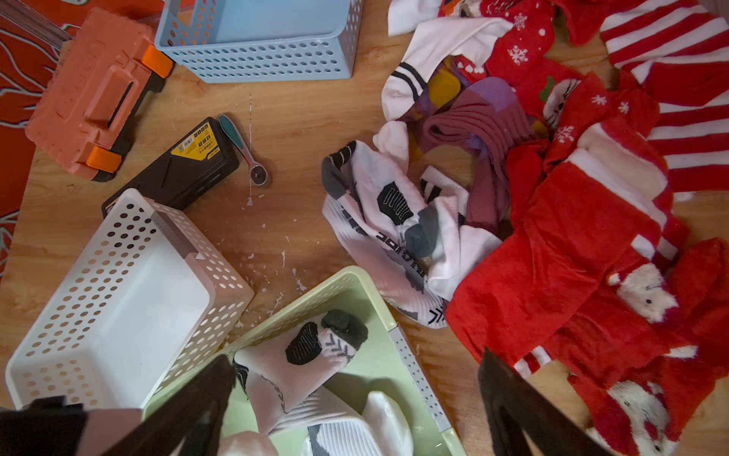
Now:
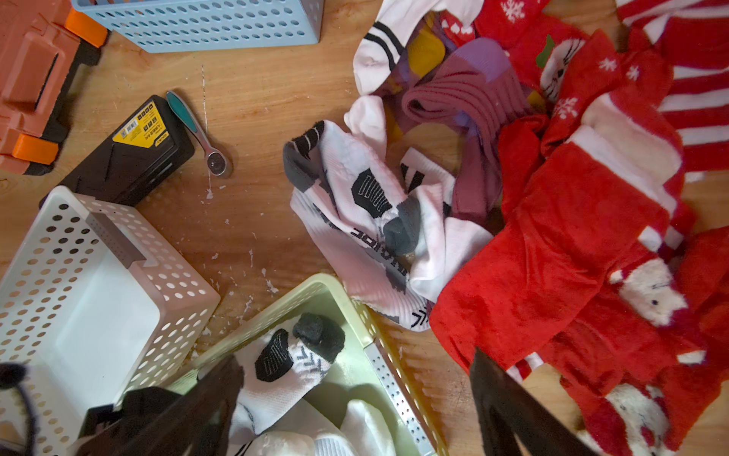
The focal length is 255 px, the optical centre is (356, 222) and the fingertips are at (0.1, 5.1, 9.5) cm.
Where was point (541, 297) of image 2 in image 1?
[546, 295]
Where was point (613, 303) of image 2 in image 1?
[610, 300]
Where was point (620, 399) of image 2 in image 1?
[624, 395]
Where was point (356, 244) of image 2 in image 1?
[380, 247]
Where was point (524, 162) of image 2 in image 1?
[529, 178]
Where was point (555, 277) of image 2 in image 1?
[558, 276]
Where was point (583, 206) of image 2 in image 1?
[581, 216]
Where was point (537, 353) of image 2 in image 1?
[543, 348]
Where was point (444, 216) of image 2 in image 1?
[459, 224]
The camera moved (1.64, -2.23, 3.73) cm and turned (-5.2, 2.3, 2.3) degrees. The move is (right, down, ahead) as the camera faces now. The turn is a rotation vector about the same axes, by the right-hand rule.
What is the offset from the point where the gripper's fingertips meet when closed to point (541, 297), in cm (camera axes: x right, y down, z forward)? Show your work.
Match in image 1: (546, 295)
Lens distortion: small
Without the rotation = (546, 295) rotated by (5.2, -2.3, -2.3) degrees = (529, 262)
Shift in y = 262 - 297 = -35 px
Pixels from centre = 262 - 222 = 40 px
Depth = (focal length · move down - pixels from centre · move ahead) / shift = (255 · (-2.23) - 40 · 3.73) / (-35) = (-568.65 - 149.2) / (-35) = -717.85 / (-35) = 20.5 cm
Right of the camera ≈ 14.9 cm
Down from the camera ≈ 5.7 cm
From the fingertips = (right, down, depth) - fingertips = (14.9, 5.7, 20.5) - (0.1, 5.1, 9.5) = (14.8, 0.6, 11.0) cm
Would the fingertips close on that exact spot? no
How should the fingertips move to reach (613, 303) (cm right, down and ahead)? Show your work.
Match in image 1: (610, 300)
Lens distortion: small
Without the rotation = (610, 300) rotated by (5.2, -2.3, -2.3) degrees = (588, 264)
Shift in y = 264 - 303 = -39 px
Pixels from centre = 264 - 222 = 42 px
Depth = (focal length · move down - pixels from centre · move ahead) / shift = (255 · (-2.23) - 42 · 3.73) / (-39) = (-568.65 - 156.66) / (-39) = -725.31 / (-39) = 18.6 cm
Right of the camera ≈ 18.7 cm
Down from the camera ≈ 5.5 cm
From the fingertips = (right, down, depth) - fingertips = (18.7, 5.5, 18.6) - (0.1, 5.1, 9.5) = (18.6, 0.4, 9.1) cm
Would the fingertips close on that exact spot? no
